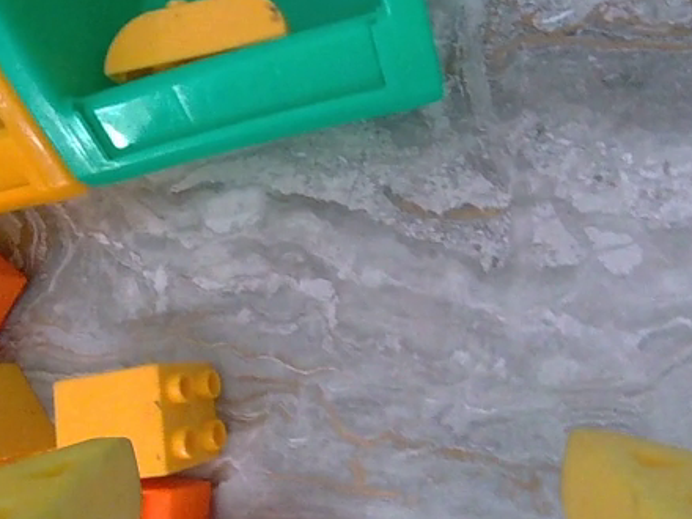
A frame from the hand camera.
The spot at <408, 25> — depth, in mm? Roughly 156 millimeters.
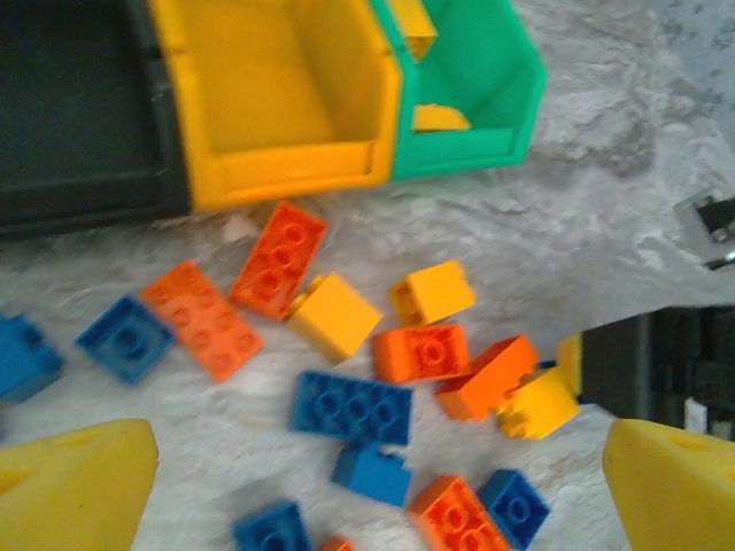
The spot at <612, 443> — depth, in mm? Roughly 90 millimeters.
